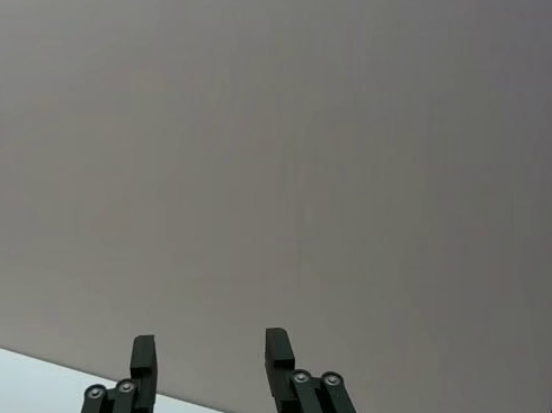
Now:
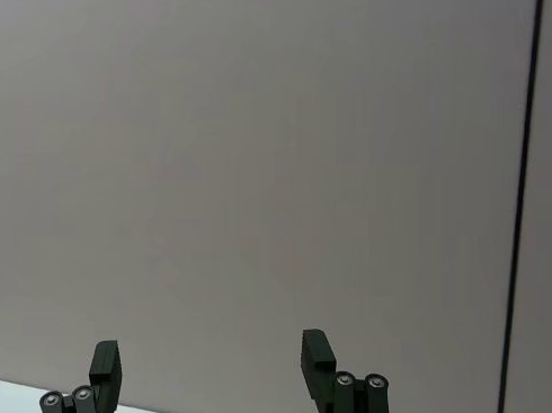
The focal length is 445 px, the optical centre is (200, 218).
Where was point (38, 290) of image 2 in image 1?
[47, 255]
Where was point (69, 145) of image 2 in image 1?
[92, 99]
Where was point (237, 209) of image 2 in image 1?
[272, 181]
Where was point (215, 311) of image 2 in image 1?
[237, 291]
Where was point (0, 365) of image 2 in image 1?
[2, 331]
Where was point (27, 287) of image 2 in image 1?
[36, 251]
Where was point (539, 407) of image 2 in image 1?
out of view
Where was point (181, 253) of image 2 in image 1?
[206, 225]
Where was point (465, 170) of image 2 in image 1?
[544, 151]
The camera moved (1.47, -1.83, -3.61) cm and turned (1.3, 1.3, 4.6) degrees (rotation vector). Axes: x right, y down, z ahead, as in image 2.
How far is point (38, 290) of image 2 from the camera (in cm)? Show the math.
Match in image 1: (47, 255)
Lens distortion: small
Corrected for the turn = (47, 255) rotated by (-1.3, -1.3, -4.6) degrees = (39, 278)
Parallax in y = 278 − 290 = -12 px
Pixels from centre = 278 − 218 = 60 px
Depth = (focal length × move down − pixels from centre × move ahead) / parallax = (445 × (-1.83) − 60 × (-3.61)) / (-12) = (-814.35 − (-216.6)) / (-12) = -597.75 / (-12) = 49.8 cm
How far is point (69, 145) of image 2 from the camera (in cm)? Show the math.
Match in image 1: (92, 99)
Lens distortion: small
Corrected for the turn = (92, 99) rotated by (-1.3, -1.3, -4.6) degrees = (73, 118)
Parallax in y = 118 − 145 = -27 px
Pixels from centre = 118 − 218 = -100 px
Depth = (focal length × move down − pixels from centre × move ahead) / parallax = (445 × (-1.83) − (-100) × (-3.61)) / (-27) = (-814.35 − 361) / (-27) = -1175.35 / (-27) = 43.5 cm
